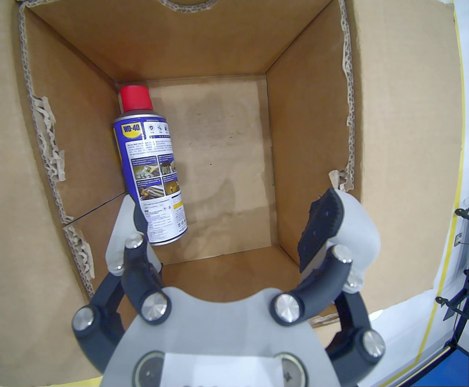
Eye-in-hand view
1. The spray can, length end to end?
19.3 cm
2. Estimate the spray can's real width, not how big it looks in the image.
6.0 cm
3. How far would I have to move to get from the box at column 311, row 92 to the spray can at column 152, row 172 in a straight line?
19.2 cm
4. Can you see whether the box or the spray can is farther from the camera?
the spray can
